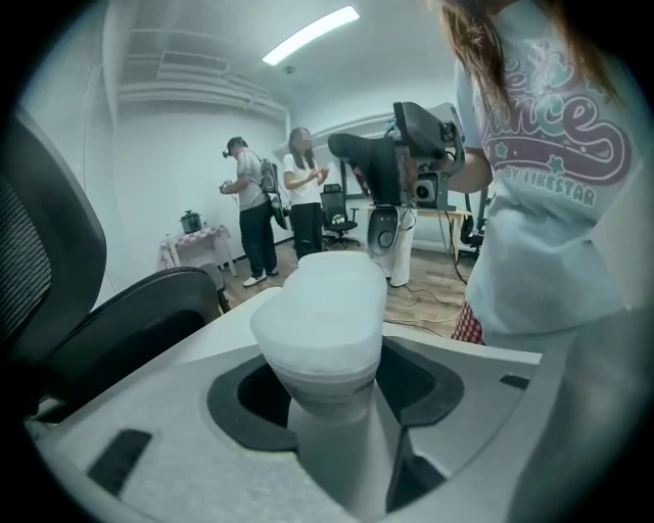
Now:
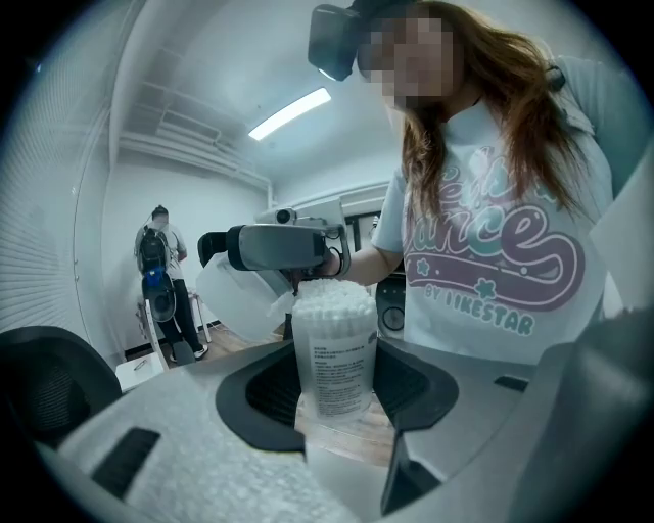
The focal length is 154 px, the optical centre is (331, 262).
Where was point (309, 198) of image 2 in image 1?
[332, 125]
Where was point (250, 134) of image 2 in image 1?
[264, 59]
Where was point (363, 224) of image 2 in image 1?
hidden
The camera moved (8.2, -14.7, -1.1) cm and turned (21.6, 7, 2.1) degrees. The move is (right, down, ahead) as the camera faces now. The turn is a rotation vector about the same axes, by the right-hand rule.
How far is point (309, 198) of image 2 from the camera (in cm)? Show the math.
Same point in image 1: (332, 125)
Lens distortion: too large to triangulate
Depth by eye ≈ 261.4 cm
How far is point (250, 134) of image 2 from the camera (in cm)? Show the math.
Same point in image 1: (264, 59)
Lens distortion: too large to triangulate
Depth by eye ≈ 162.7 cm
